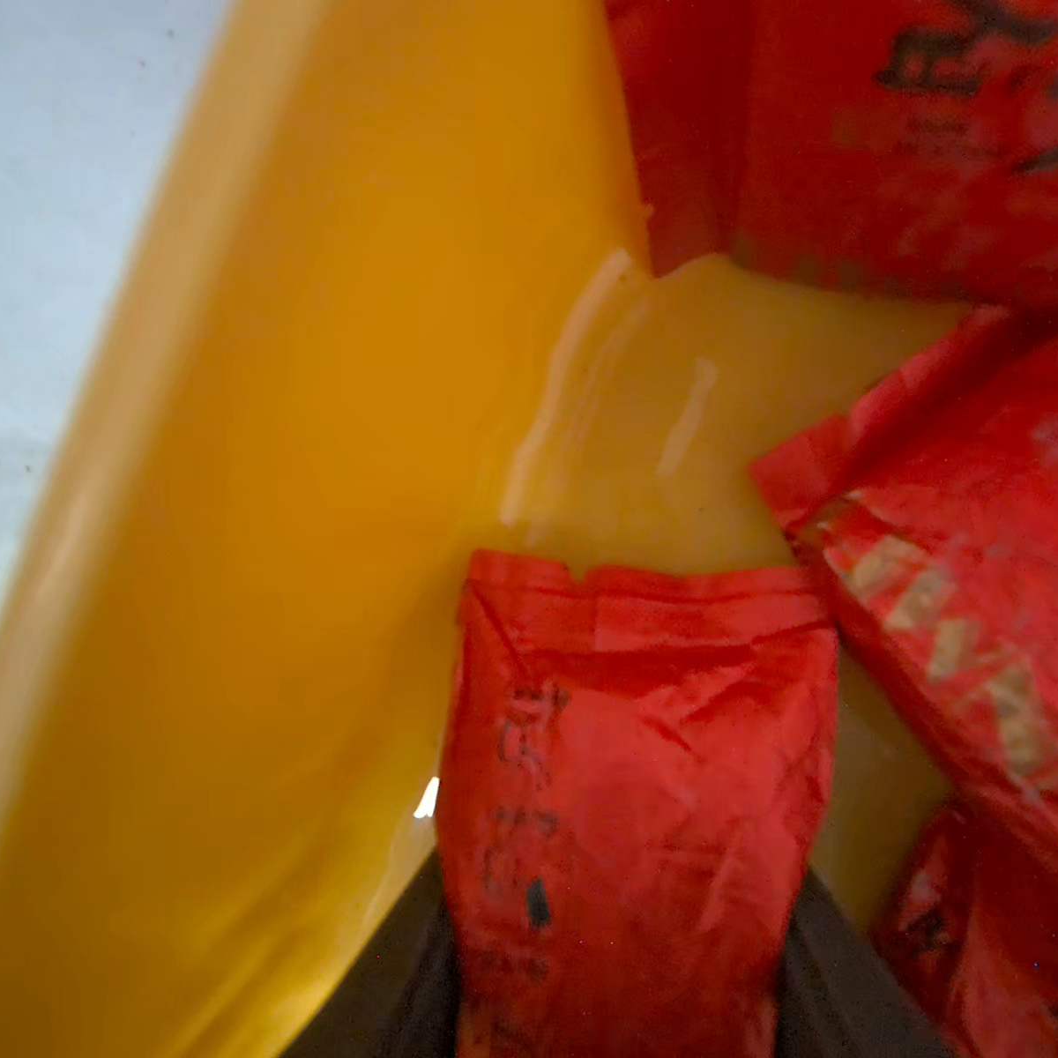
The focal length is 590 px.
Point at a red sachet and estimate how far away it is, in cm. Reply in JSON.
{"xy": [637, 769], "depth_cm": 6.3}
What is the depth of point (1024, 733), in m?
0.066
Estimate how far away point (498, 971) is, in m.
0.061
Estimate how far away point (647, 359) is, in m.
0.096
